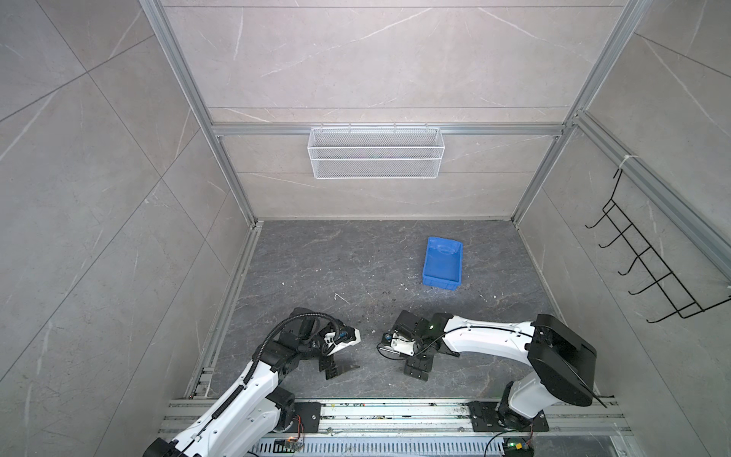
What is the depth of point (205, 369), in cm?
85.7
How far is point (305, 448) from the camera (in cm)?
71.1
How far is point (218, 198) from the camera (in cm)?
105.7
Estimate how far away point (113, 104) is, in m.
0.601
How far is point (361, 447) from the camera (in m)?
0.713
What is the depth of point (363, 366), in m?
0.839
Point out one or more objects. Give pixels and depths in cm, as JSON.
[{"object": "black wire hook rack", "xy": [647, 267], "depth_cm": 68.0}, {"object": "white wire mesh basket", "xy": [331, 158], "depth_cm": 95.9}, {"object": "aluminium mounting rail", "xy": [375, 418], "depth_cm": 76.1}, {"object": "perforated cable tray", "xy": [544, 446], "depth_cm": 71.0}, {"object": "blue plastic bin", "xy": [442, 258], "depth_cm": 109.9}]
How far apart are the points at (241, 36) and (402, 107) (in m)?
0.489
